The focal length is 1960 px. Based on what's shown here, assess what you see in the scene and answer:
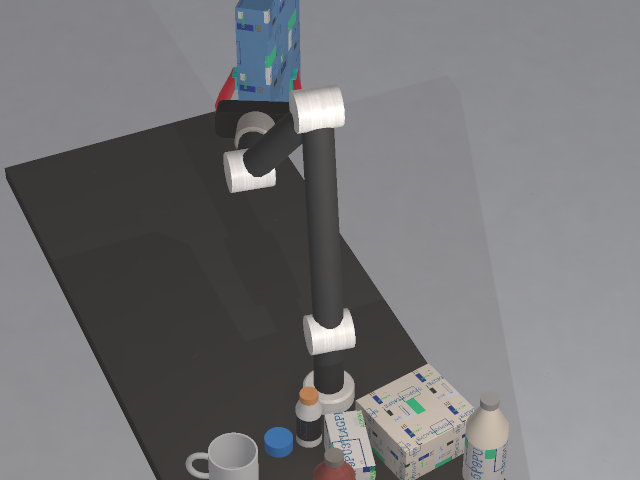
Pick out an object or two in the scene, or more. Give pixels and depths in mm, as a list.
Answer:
- cylinder (278, 442): 3157 mm
- box (267, 48): 3258 mm

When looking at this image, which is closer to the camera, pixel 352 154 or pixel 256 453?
pixel 256 453

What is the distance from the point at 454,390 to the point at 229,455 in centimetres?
37.8

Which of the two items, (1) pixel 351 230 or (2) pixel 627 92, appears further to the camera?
(2) pixel 627 92

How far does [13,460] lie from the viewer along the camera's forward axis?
4.020 metres

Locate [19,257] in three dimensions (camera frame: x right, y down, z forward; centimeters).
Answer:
(-68.6, 4.0, 447.4)

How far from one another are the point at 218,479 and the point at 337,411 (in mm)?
265

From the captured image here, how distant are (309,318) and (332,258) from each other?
126 mm

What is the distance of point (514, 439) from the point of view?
406.6 centimetres

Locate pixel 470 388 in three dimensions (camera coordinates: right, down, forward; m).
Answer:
(0.321, 0.316, 4.173)

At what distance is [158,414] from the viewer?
3.232 metres

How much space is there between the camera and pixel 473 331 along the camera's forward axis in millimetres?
4300

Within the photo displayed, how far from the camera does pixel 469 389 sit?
4.171 meters

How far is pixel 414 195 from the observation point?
4.637 meters

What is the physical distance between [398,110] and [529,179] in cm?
40.3

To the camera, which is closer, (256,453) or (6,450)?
(256,453)

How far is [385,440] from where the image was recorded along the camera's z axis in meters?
3.115

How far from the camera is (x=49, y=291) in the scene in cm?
439.1
